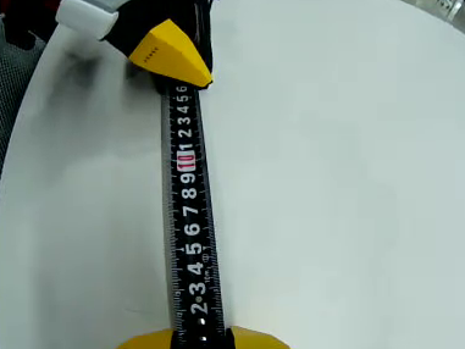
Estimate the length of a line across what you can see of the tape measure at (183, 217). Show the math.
True span ≈ 2.3 cm
Edge pixels: (166, 219), (211, 214)
Span in the image = sqrt((211 - 166)^2 + (219 - 214)^2) = 45 px
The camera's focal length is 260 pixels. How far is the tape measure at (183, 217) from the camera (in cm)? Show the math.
Depth = focal length * true span / span in the image = 260 * 2.3 / 45 = 13.3 cm
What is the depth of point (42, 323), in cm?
13.1
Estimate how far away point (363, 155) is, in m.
0.158
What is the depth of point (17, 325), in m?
0.130
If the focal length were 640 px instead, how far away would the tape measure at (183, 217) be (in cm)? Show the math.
Depth = focal length * true span / span in the image = 640 * 2.3 / 45 = 32.7 cm
